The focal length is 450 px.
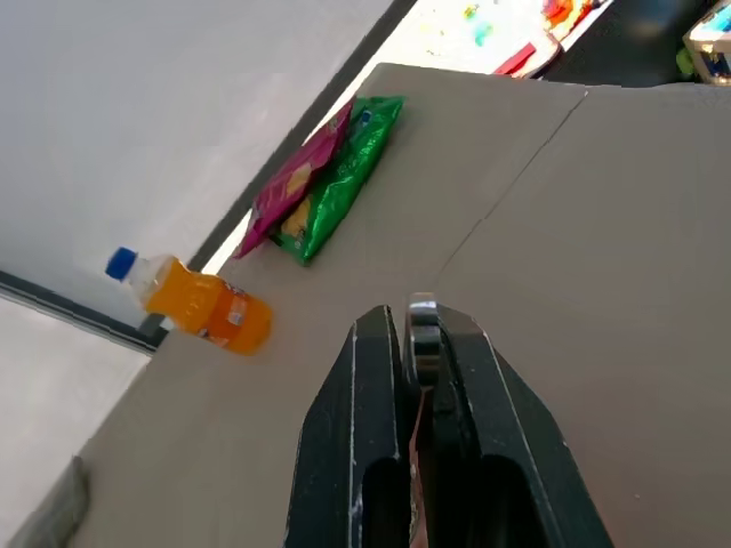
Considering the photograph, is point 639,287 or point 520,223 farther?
point 520,223

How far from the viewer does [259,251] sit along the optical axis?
59.9cm

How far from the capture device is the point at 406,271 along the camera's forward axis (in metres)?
0.359

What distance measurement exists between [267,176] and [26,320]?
51.9cm

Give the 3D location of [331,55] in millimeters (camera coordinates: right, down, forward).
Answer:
(-50, -362, 741)

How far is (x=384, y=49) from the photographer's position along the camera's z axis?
2.655ft

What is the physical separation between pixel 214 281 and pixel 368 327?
39.1cm

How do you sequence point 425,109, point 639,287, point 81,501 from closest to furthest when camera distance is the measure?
point 639,287 < point 425,109 < point 81,501

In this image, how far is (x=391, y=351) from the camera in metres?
0.076

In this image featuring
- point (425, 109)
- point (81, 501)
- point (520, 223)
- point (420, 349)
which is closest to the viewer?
point (420, 349)

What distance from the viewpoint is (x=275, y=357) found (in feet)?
1.443

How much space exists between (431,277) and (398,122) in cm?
23.3

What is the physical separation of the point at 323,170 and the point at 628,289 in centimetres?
33.9

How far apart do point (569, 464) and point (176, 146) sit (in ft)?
2.545

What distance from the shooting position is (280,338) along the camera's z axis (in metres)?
0.450

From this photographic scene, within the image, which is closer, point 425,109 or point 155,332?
point 425,109

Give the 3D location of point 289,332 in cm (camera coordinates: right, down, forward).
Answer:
(-7.1, 5.8, 44.2)

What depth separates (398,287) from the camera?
35.7cm

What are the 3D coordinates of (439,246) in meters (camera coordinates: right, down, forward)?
(0.059, -0.021, 0.345)

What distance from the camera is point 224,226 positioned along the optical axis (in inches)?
31.52

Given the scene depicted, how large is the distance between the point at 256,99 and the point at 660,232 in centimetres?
65.8

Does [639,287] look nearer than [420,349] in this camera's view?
No

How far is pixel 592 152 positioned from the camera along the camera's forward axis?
28.1 cm
